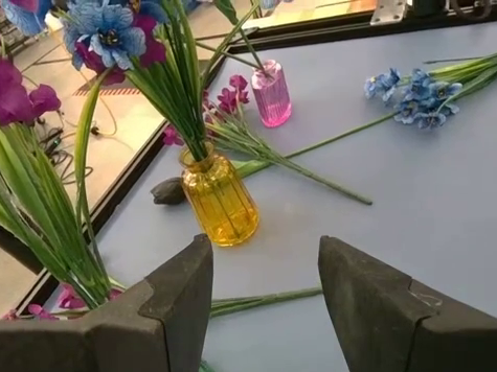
the magenta sprig is the destination; in depth from the camera, the yellow vase goes farther
The answer for where the magenta sprig is vertically in the image relative to the dark bud is up.
Toward the dark bud @ (168, 190), the yellow vase @ (218, 199) needs a camera-frame move of 7 cm to the left, 1 cm up and 10 cm forward.
